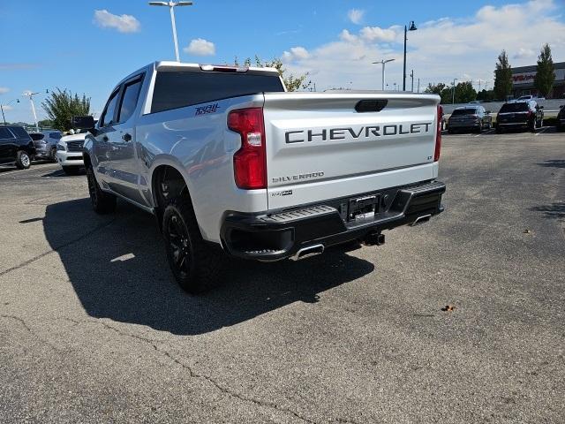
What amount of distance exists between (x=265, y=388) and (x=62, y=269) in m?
3.21

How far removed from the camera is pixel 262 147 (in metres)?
2.72

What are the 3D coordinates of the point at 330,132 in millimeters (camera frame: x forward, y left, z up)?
(3012, -350, 581)

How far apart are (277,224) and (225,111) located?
84 centimetres

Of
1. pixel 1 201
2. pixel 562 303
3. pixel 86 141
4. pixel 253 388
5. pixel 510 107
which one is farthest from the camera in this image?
pixel 510 107

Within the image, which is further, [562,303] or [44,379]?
[562,303]

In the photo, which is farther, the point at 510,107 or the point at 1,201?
the point at 510,107

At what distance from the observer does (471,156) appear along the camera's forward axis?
13.3 metres

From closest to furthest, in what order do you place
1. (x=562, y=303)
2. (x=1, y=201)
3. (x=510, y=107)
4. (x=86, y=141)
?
1. (x=562, y=303)
2. (x=86, y=141)
3. (x=1, y=201)
4. (x=510, y=107)

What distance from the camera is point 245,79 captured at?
503 centimetres

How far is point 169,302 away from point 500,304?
2794 mm

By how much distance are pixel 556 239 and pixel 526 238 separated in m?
0.31

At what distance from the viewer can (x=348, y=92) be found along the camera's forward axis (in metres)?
3.24

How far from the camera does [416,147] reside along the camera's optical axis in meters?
3.71

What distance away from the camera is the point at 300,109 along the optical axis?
9.36 feet

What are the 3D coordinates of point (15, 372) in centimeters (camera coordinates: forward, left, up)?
(273, 176, -106)

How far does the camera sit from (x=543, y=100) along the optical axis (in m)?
47.7

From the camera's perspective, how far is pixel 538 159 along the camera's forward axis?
38.5 ft

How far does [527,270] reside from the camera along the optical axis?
4.05m

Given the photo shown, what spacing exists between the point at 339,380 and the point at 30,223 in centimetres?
647

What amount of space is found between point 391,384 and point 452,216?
425cm

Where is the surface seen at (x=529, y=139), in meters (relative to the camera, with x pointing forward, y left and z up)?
(18.45, -10.99, 3.24)

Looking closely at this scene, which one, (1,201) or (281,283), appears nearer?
(281,283)
